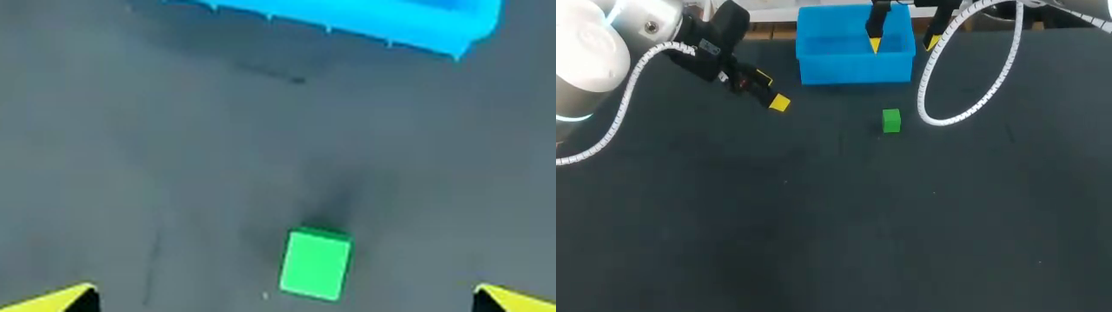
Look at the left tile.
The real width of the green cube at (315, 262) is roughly 31 mm.
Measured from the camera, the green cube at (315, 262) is 237 mm away.
